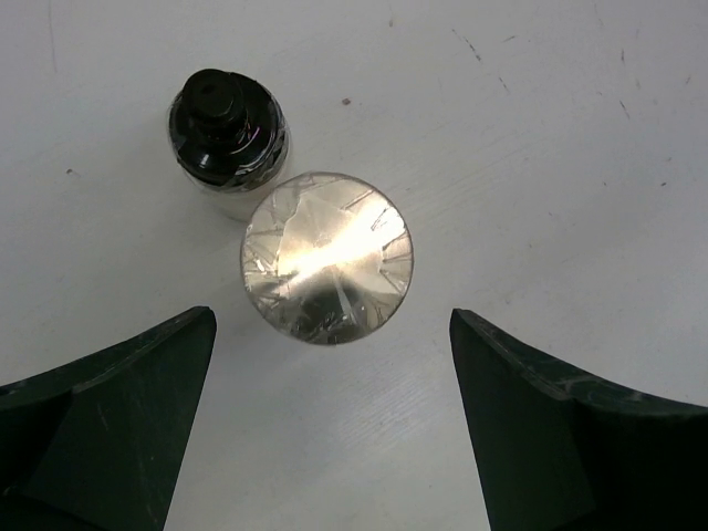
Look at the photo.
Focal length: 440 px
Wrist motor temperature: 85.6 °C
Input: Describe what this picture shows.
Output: Seen from above, a container with a black top stands beside a round silvery object on a pale surface, with two dark gripper fingers at the lower edges.
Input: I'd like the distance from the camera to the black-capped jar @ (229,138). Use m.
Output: The depth is 0.204 m.
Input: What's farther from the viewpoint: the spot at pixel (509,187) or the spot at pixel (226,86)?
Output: It's the spot at pixel (509,187).
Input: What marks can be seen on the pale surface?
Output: It has small dark specks and some scratches scattered over it.
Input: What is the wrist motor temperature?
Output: The wrist motor temperature is 85.6 °C.
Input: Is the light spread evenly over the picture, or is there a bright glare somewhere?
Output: There is a bright glare on the round, shiny silvery top near the middle.
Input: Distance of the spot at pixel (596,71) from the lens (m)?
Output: I'd say 0.352 m.
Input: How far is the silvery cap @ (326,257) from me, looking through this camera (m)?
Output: The camera is 0.170 m from the silvery cap @ (326,257).
